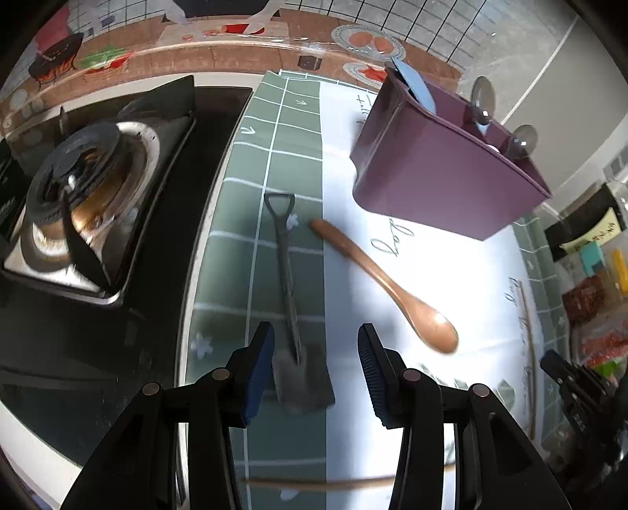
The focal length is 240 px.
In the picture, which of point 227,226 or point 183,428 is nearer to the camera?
point 183,428

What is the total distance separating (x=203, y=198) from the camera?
0.163 metres

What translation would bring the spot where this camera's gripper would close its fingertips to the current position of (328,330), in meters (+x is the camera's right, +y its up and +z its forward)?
(0.009, -0.007, 0.020)

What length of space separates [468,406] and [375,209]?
0.168 meters

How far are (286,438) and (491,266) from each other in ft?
0.862

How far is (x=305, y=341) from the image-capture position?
0.472ft

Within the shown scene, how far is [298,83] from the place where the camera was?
0.279m

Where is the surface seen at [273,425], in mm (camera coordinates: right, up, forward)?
(-24, -93, 117)

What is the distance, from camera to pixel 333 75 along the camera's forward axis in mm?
287

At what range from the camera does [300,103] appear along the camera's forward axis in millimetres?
254

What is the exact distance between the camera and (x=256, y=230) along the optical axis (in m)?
0.163

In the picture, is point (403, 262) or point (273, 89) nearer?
point (403, 262)

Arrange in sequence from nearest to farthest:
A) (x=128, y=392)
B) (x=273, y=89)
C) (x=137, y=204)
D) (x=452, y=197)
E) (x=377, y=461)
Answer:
(x=128, y=392) < (x=377, y=461) < (x=137, y=204) < (x=452, y=197) < (x=273, y=89)

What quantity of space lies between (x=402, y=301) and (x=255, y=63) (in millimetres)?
378

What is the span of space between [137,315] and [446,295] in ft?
0.767

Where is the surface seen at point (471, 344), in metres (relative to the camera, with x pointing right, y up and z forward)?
(0.138, -0.070, 0.172)

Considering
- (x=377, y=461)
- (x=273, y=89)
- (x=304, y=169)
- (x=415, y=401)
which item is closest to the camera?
(x=415, y=401)

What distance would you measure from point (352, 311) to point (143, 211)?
0.549 feet

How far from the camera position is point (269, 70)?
0.895 feet

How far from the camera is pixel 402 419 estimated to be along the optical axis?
0.209ft

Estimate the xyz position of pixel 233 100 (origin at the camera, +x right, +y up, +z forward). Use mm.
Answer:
(-97, 195, 225)

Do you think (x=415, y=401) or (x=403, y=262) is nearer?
(x=415, y=401)

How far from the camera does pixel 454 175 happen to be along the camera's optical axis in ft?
0.485

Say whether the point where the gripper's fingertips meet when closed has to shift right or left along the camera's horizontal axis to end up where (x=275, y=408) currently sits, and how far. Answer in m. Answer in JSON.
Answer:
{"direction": "left", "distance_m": 0.023}

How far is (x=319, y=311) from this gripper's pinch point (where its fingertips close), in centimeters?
2.5

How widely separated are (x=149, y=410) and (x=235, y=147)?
0.666 ft

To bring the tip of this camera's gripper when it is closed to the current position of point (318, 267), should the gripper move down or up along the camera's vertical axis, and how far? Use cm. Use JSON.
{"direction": "up", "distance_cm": 3.3}
